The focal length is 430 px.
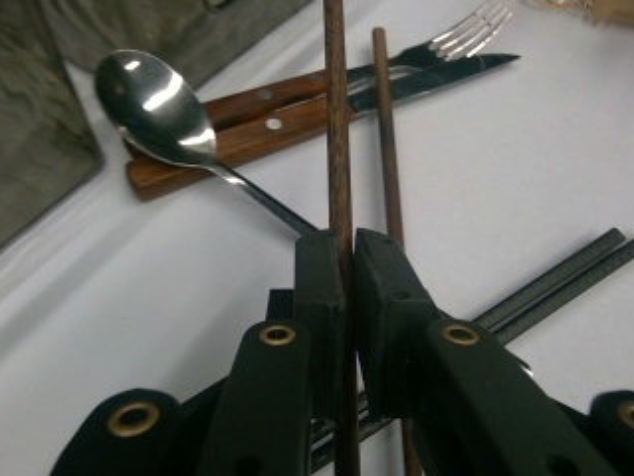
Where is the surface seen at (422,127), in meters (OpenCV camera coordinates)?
(0.049, -0.051, 0.201)

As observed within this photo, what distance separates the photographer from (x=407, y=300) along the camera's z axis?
72 mm

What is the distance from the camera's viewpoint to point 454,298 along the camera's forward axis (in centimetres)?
15.5

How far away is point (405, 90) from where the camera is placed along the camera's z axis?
206 mm

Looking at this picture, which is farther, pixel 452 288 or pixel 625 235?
pixel 625 235

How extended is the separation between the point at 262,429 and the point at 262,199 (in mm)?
118

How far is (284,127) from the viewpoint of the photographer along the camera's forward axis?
180 millimetres

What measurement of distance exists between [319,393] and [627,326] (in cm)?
13.9

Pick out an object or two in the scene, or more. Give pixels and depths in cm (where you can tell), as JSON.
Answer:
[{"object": "polished steel spoon", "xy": [155, 98], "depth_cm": 15.4}, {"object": "slim brown wooden chopstick", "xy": [337, 127]}, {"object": "black chopsticks", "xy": [567, 276], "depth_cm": 16.1}]

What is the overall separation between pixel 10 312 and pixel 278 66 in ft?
0.514

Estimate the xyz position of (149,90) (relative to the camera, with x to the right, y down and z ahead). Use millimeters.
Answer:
(-61, -53, 153)

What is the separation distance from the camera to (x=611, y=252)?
0.169 metres

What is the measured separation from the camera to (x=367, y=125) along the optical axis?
7.78 inches

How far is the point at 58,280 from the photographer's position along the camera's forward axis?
0.142 metres

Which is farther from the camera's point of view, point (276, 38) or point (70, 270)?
point (276, 38)

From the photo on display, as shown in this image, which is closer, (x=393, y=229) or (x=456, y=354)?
(x=456, y=354)

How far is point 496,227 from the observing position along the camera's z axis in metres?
0.175

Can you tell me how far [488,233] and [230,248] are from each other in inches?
3.97
